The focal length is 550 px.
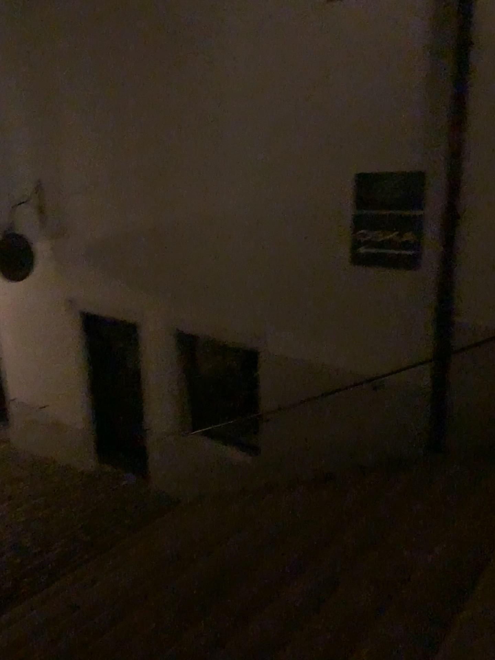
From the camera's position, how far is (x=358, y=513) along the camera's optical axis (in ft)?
12.0

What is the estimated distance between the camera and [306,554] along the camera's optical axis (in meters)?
3.29

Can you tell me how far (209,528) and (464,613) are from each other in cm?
300

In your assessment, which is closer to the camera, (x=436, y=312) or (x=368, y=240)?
(x=436, y=312)

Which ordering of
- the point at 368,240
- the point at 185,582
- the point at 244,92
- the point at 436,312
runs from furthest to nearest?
the point at 244,92, the point at 368,240, the point at 436,312, the point at 185,582

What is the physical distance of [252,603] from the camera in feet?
9.52

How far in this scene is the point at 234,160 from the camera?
16.1 ft

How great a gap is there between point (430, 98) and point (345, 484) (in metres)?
2.99

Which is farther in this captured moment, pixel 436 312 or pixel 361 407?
pixel 361 407

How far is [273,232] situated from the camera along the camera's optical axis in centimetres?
480

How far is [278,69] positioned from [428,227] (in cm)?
177

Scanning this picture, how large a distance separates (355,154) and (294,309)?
1432 millimetres

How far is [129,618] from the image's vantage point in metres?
3.50

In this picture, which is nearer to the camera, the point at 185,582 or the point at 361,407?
the point at 185,582

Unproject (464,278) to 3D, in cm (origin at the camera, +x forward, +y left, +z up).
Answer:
(380, -152, 31)

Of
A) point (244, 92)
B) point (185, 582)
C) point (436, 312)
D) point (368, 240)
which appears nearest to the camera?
point (185, 582)

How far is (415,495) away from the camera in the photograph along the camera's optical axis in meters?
3.63

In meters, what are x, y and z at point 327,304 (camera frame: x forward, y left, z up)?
(4.63, -0.69, 0.16)

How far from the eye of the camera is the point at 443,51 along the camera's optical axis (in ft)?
11.7

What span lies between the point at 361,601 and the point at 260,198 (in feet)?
10.9

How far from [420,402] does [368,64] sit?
256cm

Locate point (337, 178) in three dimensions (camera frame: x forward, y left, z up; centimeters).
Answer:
(428, -72, 114)

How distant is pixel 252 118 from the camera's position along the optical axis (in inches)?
183
